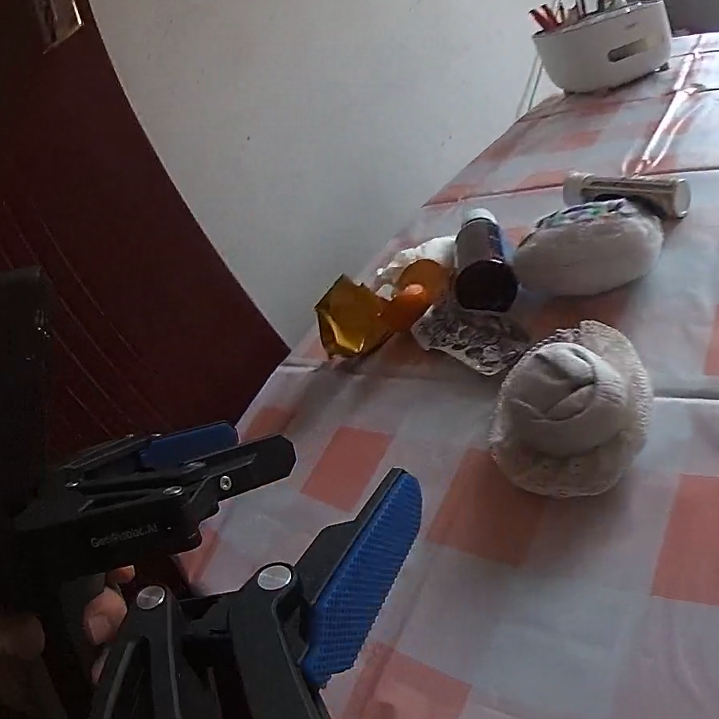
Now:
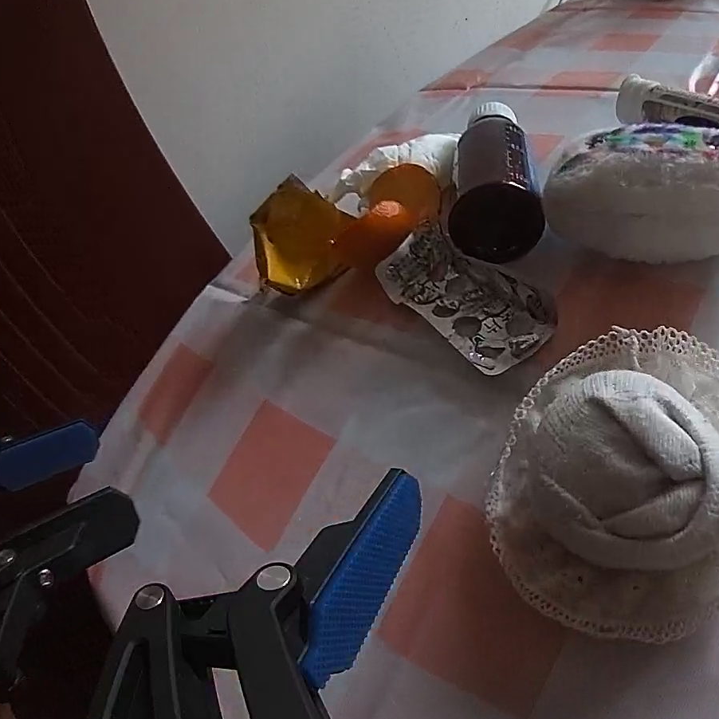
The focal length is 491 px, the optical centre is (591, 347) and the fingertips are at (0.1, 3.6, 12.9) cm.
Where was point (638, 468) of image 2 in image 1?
[559, 381]
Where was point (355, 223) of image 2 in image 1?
[391, 302]
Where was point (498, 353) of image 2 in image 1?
[495, 363]
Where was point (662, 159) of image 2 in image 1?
[577, 227]
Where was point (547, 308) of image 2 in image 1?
[522, 332]
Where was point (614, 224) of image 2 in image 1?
[557, 273]
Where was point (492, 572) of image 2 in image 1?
[497, 482]
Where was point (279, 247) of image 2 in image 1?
[340, 324]
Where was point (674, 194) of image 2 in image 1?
[587, 246]
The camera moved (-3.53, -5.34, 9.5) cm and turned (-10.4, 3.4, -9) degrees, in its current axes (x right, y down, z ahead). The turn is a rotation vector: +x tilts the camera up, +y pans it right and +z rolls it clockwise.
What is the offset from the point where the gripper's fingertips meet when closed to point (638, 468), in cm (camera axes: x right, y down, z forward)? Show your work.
Same point in image 1: (559, 381)
Lens distortion: small
Without the rotation = (559, 381) rotated by (10.4, -3.4, 9) degrees = (531, 284)
Shift in y = 284 - 468 = -184 px
Pixels from centre = 284 - 347 = -63 px
Depth = (focal length × move down - pixels from centre × move ahead) / shift = (491 × (-5.34) - (-63) × 9.5) / (-184) = (-2621.94 - (-598.5)) / (-184) = -2023.44 / (-184) = 11.0 cm
Right of the camera = (x - centre x) × depth / focal length = (638 - 591) × 11.0 / 491 = 1.1 cm
Down from the camera = (y - centre y) × depth / focal length = (468 - 347) × 11.0 / 491 = 2.7 cm
Offset = (right, down, depth) - fingertips = (1.1, 2.7, 11.0) - (0.1, 3.6, 12.9) = (1.0, -0.9, -1.9) cm
Between the fingers? maybe
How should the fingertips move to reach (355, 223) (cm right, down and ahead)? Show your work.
Same point in image 1: (391, 302)
Lens distortion: too large to triangulate
Depth by eye ≈ 19.8 cm
Right of the camera ≈ -10.6 cm
Down from the camera ≈ -5.6 cm
Offset = (right, down, depth) - fingertips = (-10.6, -5.6, 19.8) - (0.1, 3.6, 12.9) = (-10.7, -9.2, 6.9) cm
Between the fingers? no
